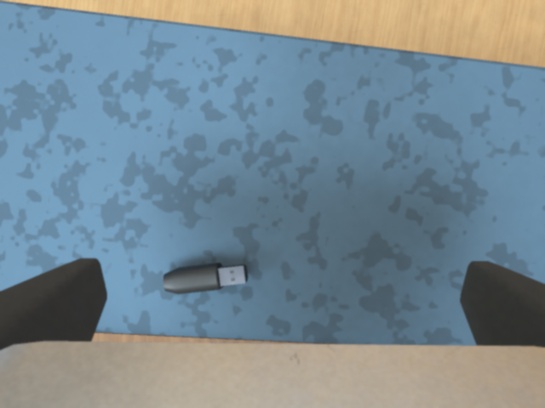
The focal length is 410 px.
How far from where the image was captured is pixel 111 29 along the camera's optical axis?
0.662 ft

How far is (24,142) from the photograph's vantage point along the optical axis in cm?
20.8

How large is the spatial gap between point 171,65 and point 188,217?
73mm

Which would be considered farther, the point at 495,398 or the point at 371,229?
the point at 371,229

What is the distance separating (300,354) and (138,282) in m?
0.162

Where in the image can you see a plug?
(203, 278)

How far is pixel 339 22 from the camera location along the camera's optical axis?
0.782 m

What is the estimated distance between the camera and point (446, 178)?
0.610 ft

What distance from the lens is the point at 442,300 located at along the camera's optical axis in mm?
188

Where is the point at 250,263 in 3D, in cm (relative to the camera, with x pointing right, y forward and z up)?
(-1.0, 19.7, -2.8)

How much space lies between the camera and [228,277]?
18.8cm

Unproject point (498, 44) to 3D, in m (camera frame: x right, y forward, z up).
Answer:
(0.410, 0.752, 0.290)

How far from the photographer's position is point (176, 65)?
7.82 inches

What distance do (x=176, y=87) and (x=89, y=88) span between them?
0.145ft

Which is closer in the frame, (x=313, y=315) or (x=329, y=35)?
(x=313, y=315)

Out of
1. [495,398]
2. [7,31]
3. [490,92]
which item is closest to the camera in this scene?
[495,398]

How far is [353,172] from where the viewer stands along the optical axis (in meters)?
0.191

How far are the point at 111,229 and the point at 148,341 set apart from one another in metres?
0.058
